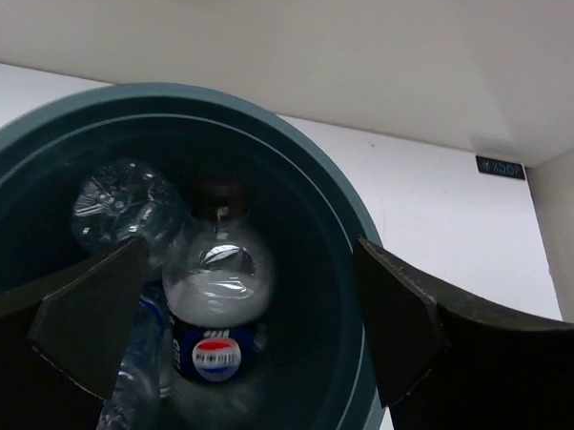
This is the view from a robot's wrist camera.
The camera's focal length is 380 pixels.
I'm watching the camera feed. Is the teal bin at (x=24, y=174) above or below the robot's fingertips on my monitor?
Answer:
Above.
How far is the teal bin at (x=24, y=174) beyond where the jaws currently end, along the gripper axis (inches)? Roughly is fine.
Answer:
2 in.
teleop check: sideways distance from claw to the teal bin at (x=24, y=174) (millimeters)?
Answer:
Left by 114 mm.
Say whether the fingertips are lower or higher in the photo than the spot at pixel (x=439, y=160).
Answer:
Lower.
